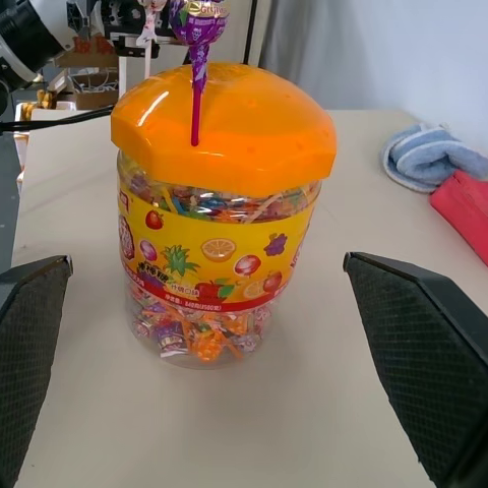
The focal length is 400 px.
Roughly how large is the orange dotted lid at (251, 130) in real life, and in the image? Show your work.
Physical size ≈ 13.5 cm
Endpoints: (114, 109), (336, 144)
Size in the image = √((336 - 114)² + (144 - 109)²) = 225 px
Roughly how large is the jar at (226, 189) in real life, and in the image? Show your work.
Physical size ≈ 22.1 cm
Endpoints: (218, 64), (239, 359)
Size in the image = √((239 - 218)² + (359 - 64)²) = 296 px
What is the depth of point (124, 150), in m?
0.245
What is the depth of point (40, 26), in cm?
34.3
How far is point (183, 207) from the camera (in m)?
0.232
